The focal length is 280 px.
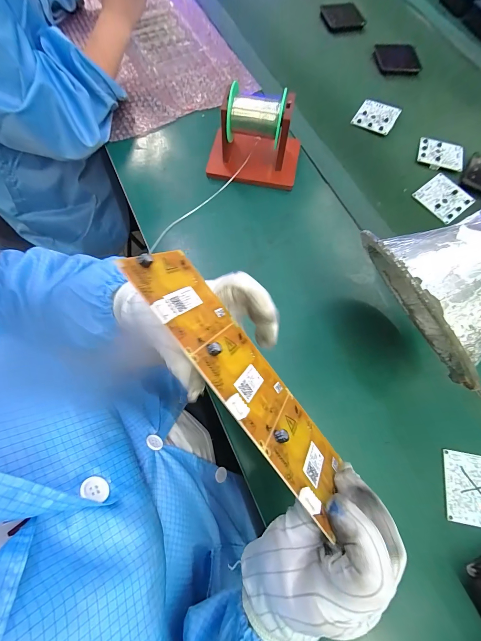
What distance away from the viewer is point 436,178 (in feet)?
1.52

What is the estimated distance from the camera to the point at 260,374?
20.1 centimetres

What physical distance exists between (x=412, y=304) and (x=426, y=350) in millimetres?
66

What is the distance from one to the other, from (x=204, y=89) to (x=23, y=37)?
0.885 ft

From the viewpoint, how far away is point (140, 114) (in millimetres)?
495

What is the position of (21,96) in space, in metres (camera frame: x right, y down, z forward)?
(-0.310, -0.314, 0.392)

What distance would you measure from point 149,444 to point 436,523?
32.2 cm

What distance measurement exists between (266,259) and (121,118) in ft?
1.21

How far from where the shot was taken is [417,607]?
26.9 centimetres

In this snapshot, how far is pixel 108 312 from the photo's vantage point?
26.5cm

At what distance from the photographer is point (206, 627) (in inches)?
8.80

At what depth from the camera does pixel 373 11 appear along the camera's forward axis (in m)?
0.64

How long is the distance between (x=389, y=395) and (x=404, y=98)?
57.5 cm

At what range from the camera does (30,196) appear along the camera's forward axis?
1.904ft

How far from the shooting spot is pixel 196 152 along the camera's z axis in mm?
472

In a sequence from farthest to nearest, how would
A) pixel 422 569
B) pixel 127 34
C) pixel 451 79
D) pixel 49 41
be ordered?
pixel 451 79 > pixel 127 34 > pixel 49 41 > pixel 422 569

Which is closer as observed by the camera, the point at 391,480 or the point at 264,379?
the point at 264,379

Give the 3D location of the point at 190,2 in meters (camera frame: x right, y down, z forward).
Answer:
(-0.110, -0.683, 0.616)

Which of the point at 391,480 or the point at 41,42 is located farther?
the point at 41,42

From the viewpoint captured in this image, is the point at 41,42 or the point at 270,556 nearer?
the point at 270,556

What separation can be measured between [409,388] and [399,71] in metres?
0.63

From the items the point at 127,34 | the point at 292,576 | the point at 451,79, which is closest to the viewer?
the point at 292,576

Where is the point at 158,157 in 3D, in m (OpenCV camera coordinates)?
(-0.140, -0.274, 0.472)
